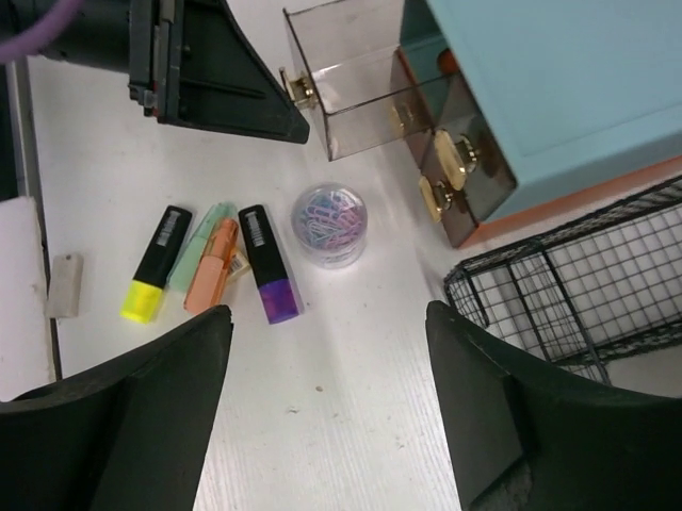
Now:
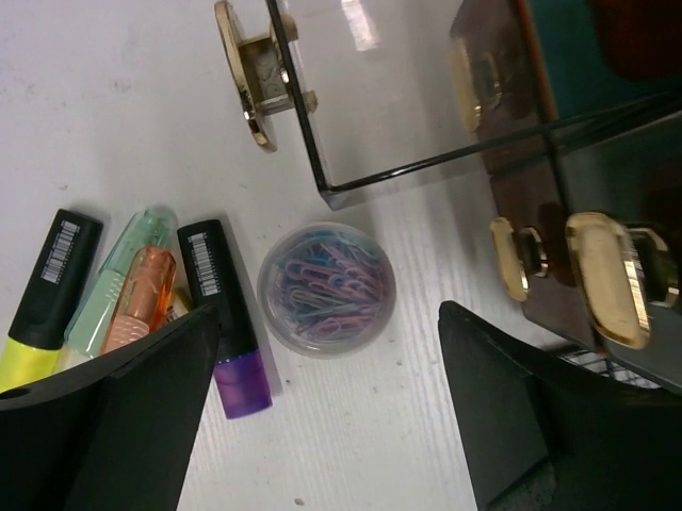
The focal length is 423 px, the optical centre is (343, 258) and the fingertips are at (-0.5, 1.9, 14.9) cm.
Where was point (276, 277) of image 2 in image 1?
[300, 216]
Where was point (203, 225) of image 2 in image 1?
[253, 207]
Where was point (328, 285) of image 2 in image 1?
[330, 219]
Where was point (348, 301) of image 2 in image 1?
[342, 228]
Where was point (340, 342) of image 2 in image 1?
[338, 248]
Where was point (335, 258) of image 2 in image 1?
[332, 203]
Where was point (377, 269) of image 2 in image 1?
[356, 207]
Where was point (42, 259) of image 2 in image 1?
[157, 232]
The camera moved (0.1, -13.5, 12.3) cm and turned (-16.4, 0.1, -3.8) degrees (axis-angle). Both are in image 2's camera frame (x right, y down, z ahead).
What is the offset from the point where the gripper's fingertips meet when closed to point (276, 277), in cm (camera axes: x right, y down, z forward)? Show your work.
Same point in image 1: (300, 216)
Lens distortion: small
Corrected for the turn = (300, 216) rotated by (16.4, -0.1, 3.8) degrees = (303, 83)
Disparity in y = 83 - 277 = -194 px
Pixels from centre = 83 - 258 = -175 px
Depth = (focal length × move down - pixels from centre × move ahead) / disparity = (423 × (-13.5) - (-175) × 12.3) / (-194) = (-5710.5 - (-2152.5)) / (-194) = -3558 / (-194) = 18.3 cm
Right of the camera = (x - centre x) × depth / focal length = (276 - 343) × 18.3 / 423 = -2.9 cm
Down from the camera = (y - centre y) × depth / focal length = (277 - 258) × 18.3 / 423 = 0.8 cm
Offset = (right, down, depth) - fingertips = (-2.9, 0.8, 18.3) - (-0.5, 1.9, 14.9) = (-2.4, -1.1, 3.4) cm
Between the fingers? no
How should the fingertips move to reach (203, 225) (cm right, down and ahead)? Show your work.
Same point in image 1: (253, 207)
Lens distortion: small
Corrected for the turn = (253, 207) rotated by (16.4, -0.1, 3.8) degrees = (253, 69)
Disparity in y = 69 - 225 = -156 px
Pixels from centre = 69 - 258 = -189 px
Depth = (focal length × move down - pixels from centre × move ahead) / disparity = (423 × (-13.5) - (-189) × 12.3) / (-156) = (-5710.5 - (-2324.7)) / (-156) = -3385.8 / (-156) = 21.7 cm
Right of the camera = (x - centre x) × depth / focal length = (203 - 343) × 21.7 / 423 = -7.2 cm
Down from the camera = (y - centre y) × depth / focal length = (225 - 258) × 21.7 / 423 = -1.7 cm
Offset = (right, down, depth) - fingertips = (-7.2, -1.7, 21.7) - (-0.5, 1.9, 14.9) = (-6.7, -3.6, 6.8) cm
Between the fingers? no
